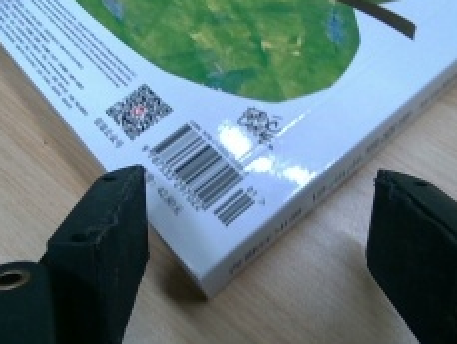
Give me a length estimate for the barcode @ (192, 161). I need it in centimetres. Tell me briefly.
Physically, the barcode @ (192, 161) is about 2.0 centimeters in length.
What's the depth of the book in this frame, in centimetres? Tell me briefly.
The book sits 12.8 centimeters from the camera.
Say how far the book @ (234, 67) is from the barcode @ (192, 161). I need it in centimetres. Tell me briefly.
The book @ (234, 67) and the barcode @ (192, 161) are 3.4 centimeters apart.
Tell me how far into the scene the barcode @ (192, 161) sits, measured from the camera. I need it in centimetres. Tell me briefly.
The barcode @ (192, 161) has a depth from the camera of 11.5 centimeters.
